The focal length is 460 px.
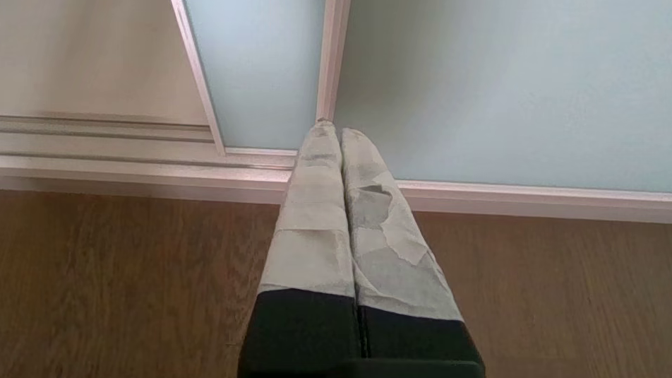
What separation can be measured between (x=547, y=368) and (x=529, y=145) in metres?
0.315

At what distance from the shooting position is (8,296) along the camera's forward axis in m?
0.620

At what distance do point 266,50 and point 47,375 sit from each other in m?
0.524

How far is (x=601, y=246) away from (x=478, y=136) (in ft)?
1.112

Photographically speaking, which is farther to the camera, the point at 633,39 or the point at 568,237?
the point at 568,237

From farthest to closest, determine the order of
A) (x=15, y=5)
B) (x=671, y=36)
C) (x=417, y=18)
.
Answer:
(x=15, y=5)
(x=671, y=36)
(x=417, y=18)

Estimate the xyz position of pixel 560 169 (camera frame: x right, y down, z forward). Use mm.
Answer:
(289, -26, 616)

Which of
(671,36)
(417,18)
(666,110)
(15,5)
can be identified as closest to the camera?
(417,18)

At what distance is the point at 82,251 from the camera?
25.75 inches

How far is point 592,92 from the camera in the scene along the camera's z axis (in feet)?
1.563

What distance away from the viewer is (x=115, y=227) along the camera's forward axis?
674 millimetres

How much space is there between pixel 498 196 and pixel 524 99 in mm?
234

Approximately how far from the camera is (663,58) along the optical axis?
0.443 metres

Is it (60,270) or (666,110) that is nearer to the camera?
(666,110)

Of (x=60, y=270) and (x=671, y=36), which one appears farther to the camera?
(x=60, y=270)

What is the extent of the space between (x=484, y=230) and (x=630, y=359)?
0.251 metres

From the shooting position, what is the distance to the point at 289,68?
470 mm

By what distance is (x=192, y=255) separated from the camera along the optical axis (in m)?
0.668

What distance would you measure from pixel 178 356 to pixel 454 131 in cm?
46.6

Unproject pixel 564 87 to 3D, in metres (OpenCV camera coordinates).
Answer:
(0.224, -0.100, 0.464)

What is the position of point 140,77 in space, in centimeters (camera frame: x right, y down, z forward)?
(-31.2, -17.8, 69.3)

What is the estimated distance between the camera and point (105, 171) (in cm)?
63.2

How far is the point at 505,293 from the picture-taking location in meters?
0.687
